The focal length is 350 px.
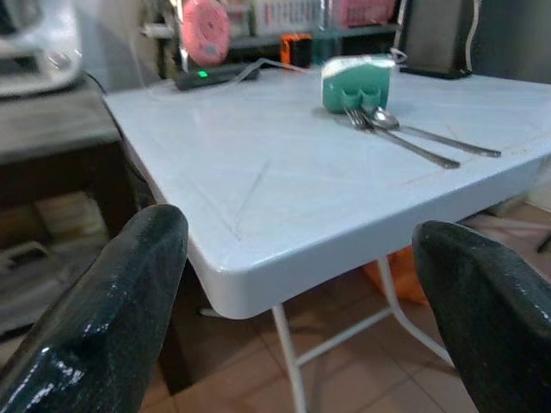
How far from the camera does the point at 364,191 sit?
0.307 meters

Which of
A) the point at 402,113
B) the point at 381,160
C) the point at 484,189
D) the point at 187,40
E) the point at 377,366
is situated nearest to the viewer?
the point at 484,189

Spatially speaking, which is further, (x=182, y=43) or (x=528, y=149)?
(x=182, y=43)

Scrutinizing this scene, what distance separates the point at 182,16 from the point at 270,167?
59.3cm

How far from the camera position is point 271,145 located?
426 millimetres

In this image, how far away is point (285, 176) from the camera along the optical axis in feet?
1.130

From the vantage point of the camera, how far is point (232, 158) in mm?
397

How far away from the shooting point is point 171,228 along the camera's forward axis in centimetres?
8.7

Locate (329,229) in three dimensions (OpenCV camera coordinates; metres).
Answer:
(0.039, 0.017, 0.257)

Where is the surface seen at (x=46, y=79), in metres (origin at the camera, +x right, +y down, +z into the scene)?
(-0.521, -0.287, 0.787)

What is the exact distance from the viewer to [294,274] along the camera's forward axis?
241 millimetres

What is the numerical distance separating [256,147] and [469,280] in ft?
1.203

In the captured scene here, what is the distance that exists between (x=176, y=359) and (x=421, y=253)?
913 millimetres

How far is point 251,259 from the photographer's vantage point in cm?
23.2

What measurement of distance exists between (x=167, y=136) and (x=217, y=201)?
233mm

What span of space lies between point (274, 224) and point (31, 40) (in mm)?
860

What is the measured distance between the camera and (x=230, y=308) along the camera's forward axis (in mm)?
232

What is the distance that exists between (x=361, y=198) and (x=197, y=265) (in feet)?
0.476

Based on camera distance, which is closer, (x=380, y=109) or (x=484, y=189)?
(x=484, y=189)

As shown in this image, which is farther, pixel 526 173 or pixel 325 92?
pixel 325 92

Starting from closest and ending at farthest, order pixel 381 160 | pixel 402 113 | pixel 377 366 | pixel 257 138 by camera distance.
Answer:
pixel 381 160 → pixel 257 138 → pixel 402 113 → pixel 377 366

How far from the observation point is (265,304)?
23.6 cm

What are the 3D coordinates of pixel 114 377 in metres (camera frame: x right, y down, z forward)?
(-0.028, 0.029, 0.059)
